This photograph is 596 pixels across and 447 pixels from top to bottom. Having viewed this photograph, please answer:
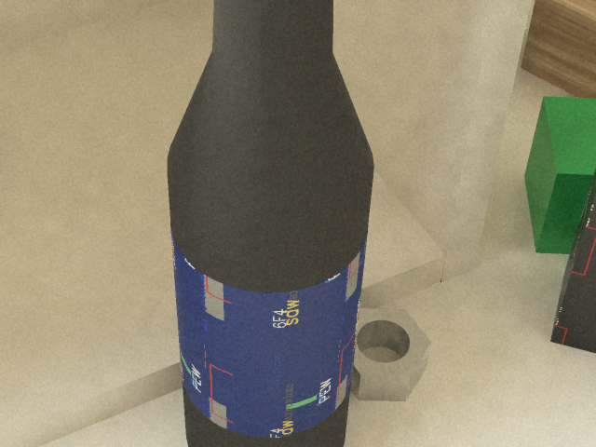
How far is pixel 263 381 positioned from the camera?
36.3 centimetres

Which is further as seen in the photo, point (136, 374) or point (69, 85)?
point (69, 85)

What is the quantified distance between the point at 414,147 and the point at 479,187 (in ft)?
0.11

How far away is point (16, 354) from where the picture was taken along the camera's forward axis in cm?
43.5

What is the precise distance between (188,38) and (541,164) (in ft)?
0.61

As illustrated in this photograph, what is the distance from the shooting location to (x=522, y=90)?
57.6 centimetres

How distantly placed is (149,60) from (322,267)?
0.842 feet

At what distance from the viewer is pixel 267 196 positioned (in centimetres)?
31.0

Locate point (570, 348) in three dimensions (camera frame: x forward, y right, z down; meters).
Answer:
(0.466, 0.109, 0.050)

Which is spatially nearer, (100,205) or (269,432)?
(269,432)

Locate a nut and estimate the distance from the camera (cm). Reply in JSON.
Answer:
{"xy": [397, 339], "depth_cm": 45.7}

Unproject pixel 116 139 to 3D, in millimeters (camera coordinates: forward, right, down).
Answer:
(518, -81, -38)

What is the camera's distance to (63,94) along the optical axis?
0.54 meters

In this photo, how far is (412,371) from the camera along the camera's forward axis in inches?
17.13

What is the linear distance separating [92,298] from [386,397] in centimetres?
12.1

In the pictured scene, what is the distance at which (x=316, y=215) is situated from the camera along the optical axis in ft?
1.03

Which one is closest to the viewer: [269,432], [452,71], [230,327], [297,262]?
[297,262]

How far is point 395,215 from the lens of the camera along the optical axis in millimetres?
491
